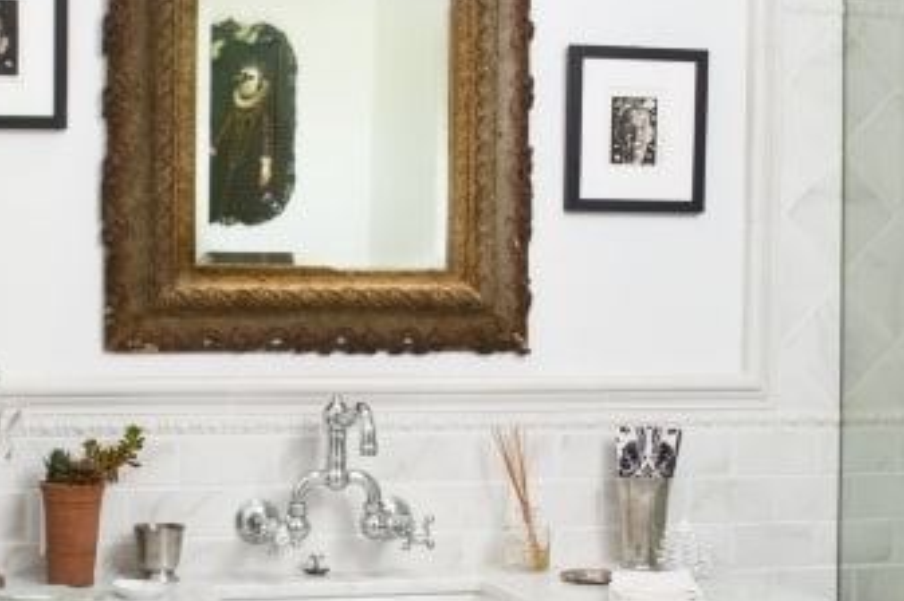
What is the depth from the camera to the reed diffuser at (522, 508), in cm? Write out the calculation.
Edge pixels: (506, 427), (541, 573)
Actual size across the view: about 24.0 cm
Size in pixels = sqrt((541 - 506)^2 + (573 - 427)^2) = 150 px
Focal length: about 2210 px
Depth = focal length * actual size / size in pixels = 2210 * 24.0 / 150 = 353.6 cm
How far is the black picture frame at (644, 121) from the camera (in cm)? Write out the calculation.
Edge pixels: (636, 47), (636, 215)
Actual size across the view: about 27.4 cm
Size in pixels = 215 - 47 = 168 px
Depth = focal length * actual size / size in pixels = 2210 * 27.4 / 168 = 360.4 cm
